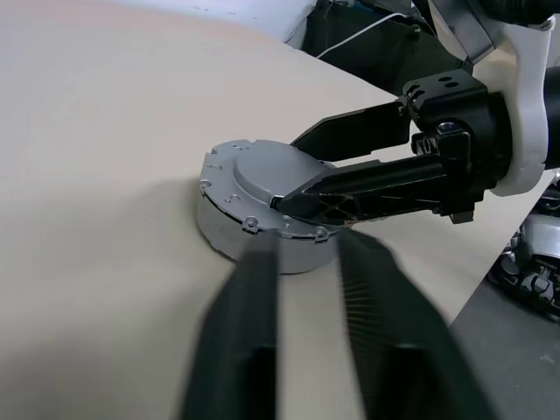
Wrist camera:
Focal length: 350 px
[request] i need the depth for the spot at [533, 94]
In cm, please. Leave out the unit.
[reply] 13.3
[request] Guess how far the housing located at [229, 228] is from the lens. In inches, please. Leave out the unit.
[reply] 6.7
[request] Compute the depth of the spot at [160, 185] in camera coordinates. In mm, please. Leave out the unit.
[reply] 227
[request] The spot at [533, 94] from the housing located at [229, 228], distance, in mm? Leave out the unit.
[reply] 141
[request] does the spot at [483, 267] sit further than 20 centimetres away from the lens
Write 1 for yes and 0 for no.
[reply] 1
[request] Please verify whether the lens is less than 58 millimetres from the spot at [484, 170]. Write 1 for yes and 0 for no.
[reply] 0
